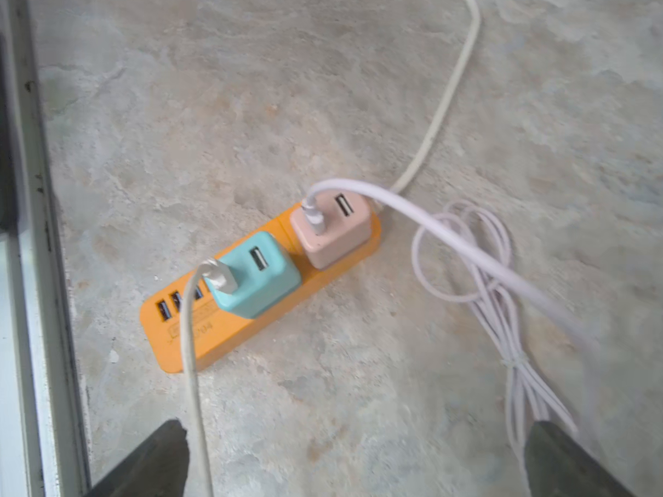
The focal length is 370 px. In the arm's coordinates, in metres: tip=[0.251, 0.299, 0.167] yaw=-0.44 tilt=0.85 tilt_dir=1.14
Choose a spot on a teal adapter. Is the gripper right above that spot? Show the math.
Teal adapter: at (253, 275)
Spot straight below the gripper: (359, 408)
Gap right in the picture ≈ -0.058 m
Gap up in the picture ≈ 0.064 m
Picture right, in the arm's axes = (cos(yaw), sin(yaw)) = (cos(-0.44), sin(-0.44)) = (0.905, -0.426)
Picture up, in the arm's axes = (-sin(yaw), cos(yaw)) = (0.426, 0.905)
Move = gap right × picture right + gap up × picture up = -0.058 × (0.905, -0.426) + 0.064 × (0.426, 0.905) = (-0.025, 0.083) m
New position = tip + move = (0.251, 0.299) + (-0.025, 0.083) = (0.226, 0.382) m
Distance to move = √((-0.025)² + 0.083²) = 0.087 m
Lined up (within 0.02 m)? 0.087 ≥ 0.02, so no
